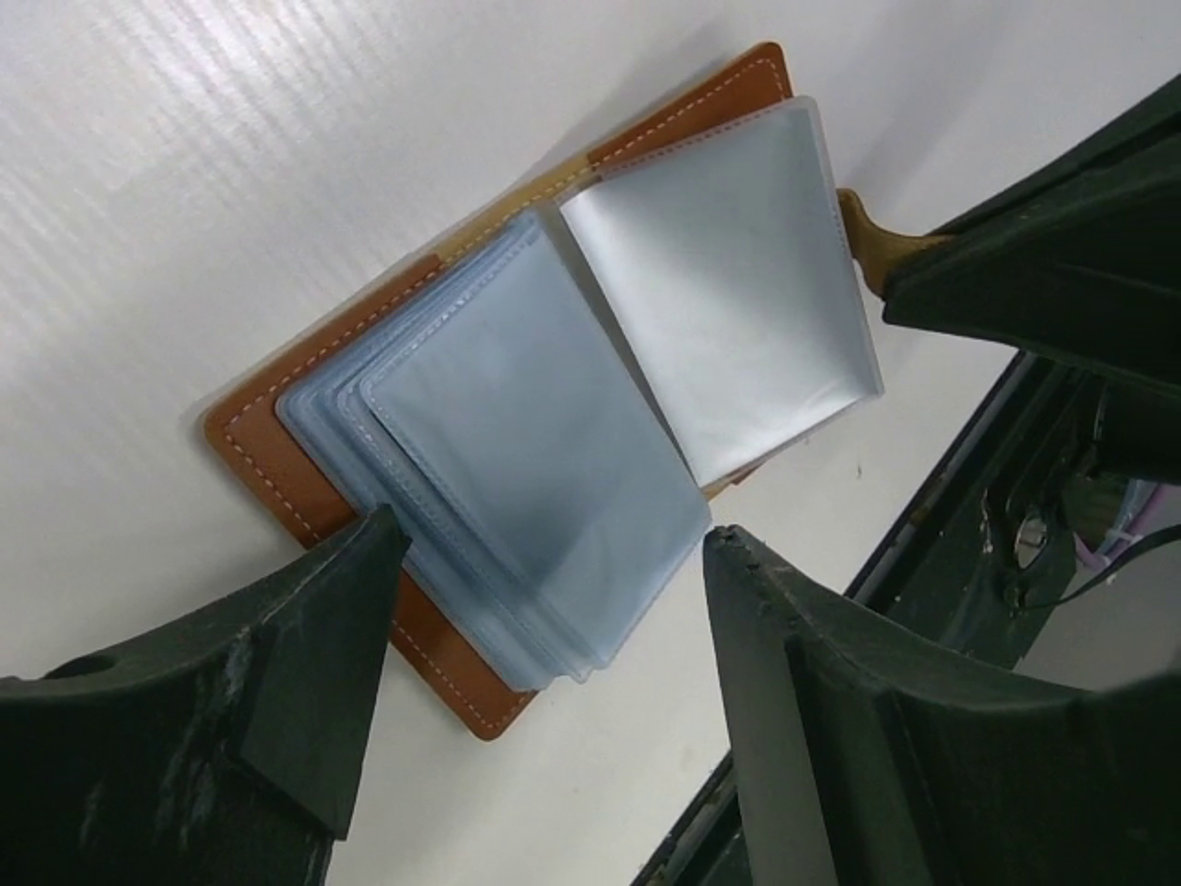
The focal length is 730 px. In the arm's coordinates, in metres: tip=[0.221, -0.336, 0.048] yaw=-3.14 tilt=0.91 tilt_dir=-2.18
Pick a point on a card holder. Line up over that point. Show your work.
Card holder: pixel (248, 434)
Going straight down, the gripper lands at: (532, 529)
Offset right in the image ≈ -0.053 m
Offset up in the image ≈ 0.025 m
Image right, in the arm's axes = (cos(yaw), sin(yaw)) = (cos(-3.14), sin(-3.14)) = (-1.000, -0.002)
Image up, in the arm's axes = (-sin(yaw), cos(yaw)) = (0.002, -1.000)
Move = offset right · image right + offset up · image up = -0.053 · (-1.000, -0.002) + 0.025 · (0.002, -1.000) = (0.053, -0.025) m
New position = tip + move = (0.221, -0.336) + (0.053, -0.025) = (0.274, -0.361) m
Length of the move = √(0.053² + (-0.025)²) = 0.059 m
Lined up to begin with (within 0.02 m)? 0.059 ≥ 0.02, so no
